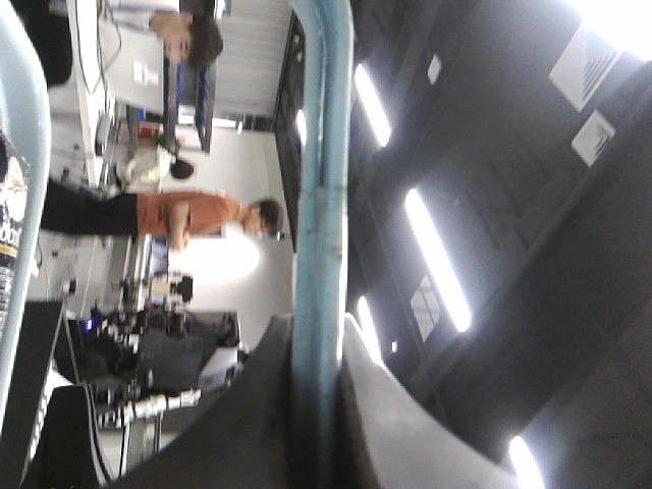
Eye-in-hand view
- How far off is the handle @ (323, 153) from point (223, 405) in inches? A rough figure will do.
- Approximately 2 inches.
